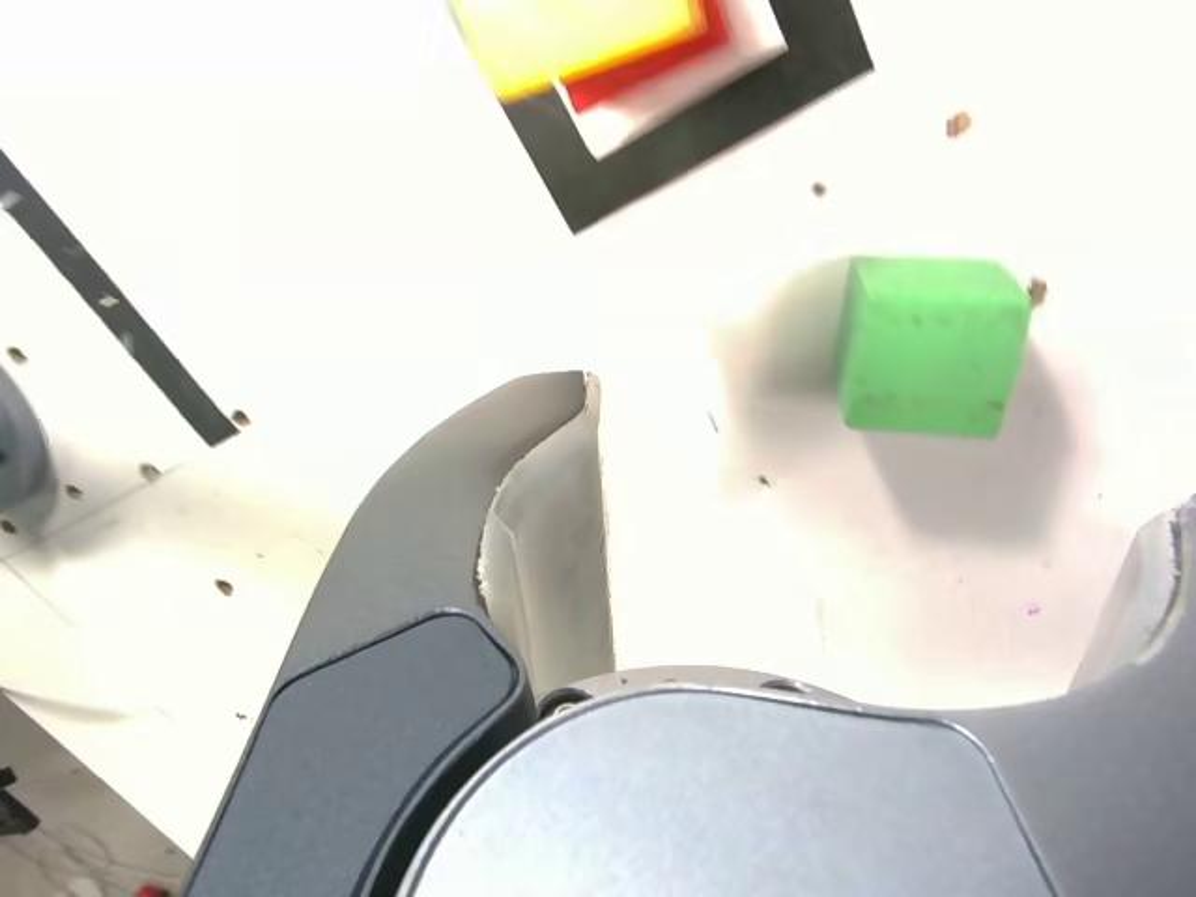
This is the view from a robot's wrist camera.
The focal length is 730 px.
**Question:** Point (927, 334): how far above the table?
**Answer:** 3.9 centimeters

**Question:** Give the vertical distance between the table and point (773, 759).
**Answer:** 19.4 centimeters

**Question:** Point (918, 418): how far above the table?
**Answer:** 3.9 centimeters

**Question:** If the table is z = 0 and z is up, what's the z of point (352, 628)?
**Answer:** 18.3 centimeters

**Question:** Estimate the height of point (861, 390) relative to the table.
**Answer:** 3.9 centimeters

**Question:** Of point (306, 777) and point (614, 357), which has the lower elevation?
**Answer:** point (614, 357)

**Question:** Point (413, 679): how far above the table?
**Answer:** 18.8 centimeters

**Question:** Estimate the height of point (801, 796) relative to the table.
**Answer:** 19.6 centimeters

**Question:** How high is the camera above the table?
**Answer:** 23.1 centimeters

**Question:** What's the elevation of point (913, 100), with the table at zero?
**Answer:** 0.0 centimeters

